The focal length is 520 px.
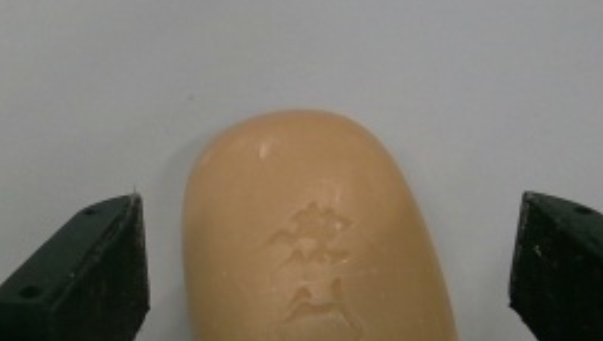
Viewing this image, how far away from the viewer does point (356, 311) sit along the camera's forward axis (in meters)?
0.104

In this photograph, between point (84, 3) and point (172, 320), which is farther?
point (84, 3)

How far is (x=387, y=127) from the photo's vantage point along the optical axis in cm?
15.2

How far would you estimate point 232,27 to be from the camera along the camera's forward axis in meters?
0.164

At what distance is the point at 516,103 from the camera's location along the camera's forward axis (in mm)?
159

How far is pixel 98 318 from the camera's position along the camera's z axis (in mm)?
74

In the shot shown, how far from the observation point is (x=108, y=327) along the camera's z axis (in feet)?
0.253

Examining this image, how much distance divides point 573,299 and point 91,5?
0.505ft

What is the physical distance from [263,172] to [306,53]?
0.058 metres

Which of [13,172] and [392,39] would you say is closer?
[13,172]

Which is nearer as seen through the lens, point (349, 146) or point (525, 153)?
point (349, 146)

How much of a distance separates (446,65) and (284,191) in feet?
0.256

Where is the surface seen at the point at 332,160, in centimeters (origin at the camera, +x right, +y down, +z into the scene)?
(0.7, -0.2, 12.0)

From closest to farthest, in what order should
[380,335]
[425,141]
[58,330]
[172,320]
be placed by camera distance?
[58,330] → [380,335] → [172,320] → [425,141]

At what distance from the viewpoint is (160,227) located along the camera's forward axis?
0.437 feet

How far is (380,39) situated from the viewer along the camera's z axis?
16.6 centimetres

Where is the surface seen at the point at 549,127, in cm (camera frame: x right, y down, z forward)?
(7.3, -1.2, 15.7)

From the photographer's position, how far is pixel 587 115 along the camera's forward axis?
0.523ft

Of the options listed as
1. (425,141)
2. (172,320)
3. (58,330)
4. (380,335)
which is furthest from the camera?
(425,141)

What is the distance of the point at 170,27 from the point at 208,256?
3.31 inches

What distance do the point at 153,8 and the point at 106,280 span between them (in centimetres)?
11.2

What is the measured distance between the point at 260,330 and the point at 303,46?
93 millimetres

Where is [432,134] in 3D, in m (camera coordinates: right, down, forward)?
(0.038, -0.010, 0.152)
